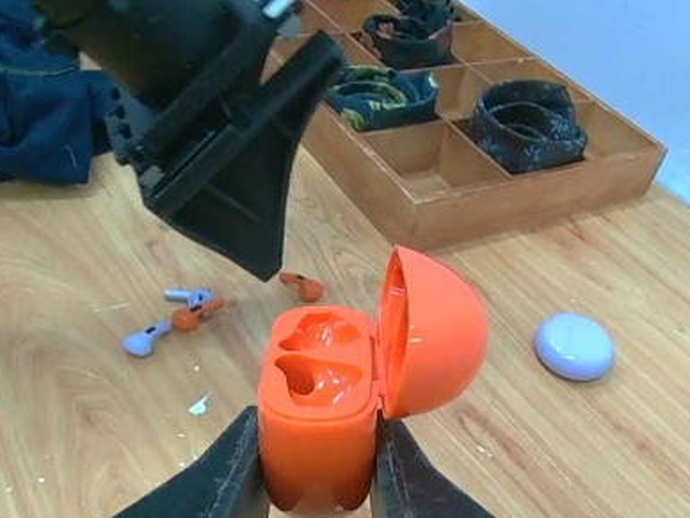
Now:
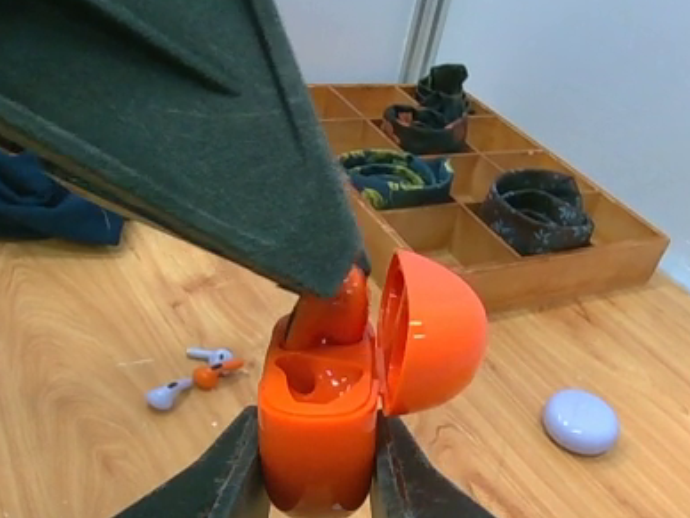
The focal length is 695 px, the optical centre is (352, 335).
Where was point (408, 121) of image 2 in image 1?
[389, 33]
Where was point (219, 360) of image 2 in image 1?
[199, 301]
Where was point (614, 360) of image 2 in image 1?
[609, 280]
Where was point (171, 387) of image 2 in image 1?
[150, 332]
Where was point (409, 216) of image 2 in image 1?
[392, 137]
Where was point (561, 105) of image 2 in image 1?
[552, 7]
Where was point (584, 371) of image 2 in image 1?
[578, 293]
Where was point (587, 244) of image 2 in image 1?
[581, 159]
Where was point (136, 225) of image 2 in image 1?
[105, 160]
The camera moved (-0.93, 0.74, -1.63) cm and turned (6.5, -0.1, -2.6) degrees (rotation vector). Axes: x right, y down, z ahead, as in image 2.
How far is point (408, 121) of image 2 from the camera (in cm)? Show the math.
Match in image 1: (389, 33)
Lens distortion: small
Without the rotation = (389, 33) rotated by (-6.5, 0.1, 2.6) degrees = (400, 125)
Shift in x = 400 - 408 = -8 px, too small to triangulate
Estimated depth ≈ 67.2 cm
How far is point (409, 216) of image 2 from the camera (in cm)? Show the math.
Match in image 1: (392, 137)
Lens distortion: small
Without the rotation = (392, 137) rotated by (-6.5, 0.1, 2.6) degrees = (399, 222)
Shift in x = 399 - 409 = -10 px
Pixels from centre = 399 - 352 = 47 px
Depth = (focal length * move right - pixels from centre * move ahead) / shift = (695 * (-0.93) - 47 * (-1.63)) / (-10) = (-646.35 - (-76.61)) / (-10) = -569.74 / (-10) = 57.0 cm
